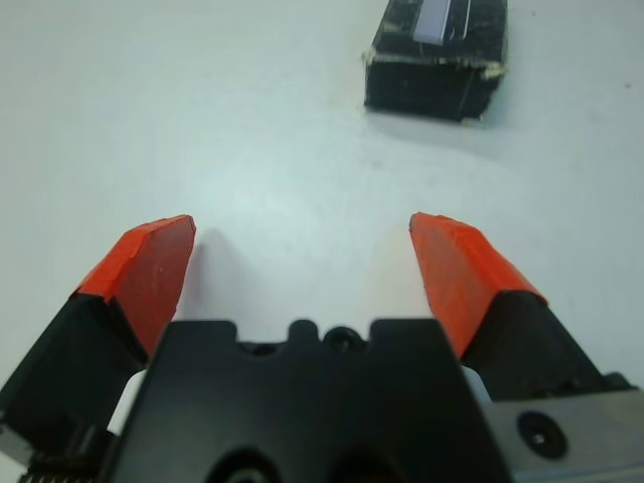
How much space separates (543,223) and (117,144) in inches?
9.00

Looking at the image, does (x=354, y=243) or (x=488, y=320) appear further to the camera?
(x=354, y=243)

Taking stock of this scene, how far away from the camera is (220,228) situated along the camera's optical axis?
0.489 ft

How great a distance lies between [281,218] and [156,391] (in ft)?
0.356

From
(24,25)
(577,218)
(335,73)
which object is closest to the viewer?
(577,218)

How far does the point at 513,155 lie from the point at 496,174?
0.052 ft

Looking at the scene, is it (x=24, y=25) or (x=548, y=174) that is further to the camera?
(x=24, y=25)

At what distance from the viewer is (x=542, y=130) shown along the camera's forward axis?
15.8cm

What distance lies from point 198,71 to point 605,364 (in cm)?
25.9

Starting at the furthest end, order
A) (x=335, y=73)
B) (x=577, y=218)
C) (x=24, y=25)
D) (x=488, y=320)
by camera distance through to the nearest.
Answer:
(x=24, y=25)
(x=335, y=73)
(x=577, y=218)
(x=488, y=320)

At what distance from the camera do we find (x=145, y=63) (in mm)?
206

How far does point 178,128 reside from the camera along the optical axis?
179 millimetres

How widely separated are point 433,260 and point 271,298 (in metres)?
0.068

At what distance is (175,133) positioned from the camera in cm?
17.7

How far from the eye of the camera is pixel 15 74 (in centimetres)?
21.6

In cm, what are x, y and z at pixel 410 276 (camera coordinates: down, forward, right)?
(1.0, 13.2, 4.6)

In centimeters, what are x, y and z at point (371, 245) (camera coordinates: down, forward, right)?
(-0.4, 14.0, 3.1)

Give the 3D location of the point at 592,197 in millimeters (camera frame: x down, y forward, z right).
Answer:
(-27, 140, 136)

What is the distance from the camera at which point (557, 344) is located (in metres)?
0.062

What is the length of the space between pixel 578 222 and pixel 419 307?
0.085 meters

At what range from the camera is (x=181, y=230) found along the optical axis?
4.58 inches

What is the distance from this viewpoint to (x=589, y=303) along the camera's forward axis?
0.398 ft

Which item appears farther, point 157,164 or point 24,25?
point 24,25
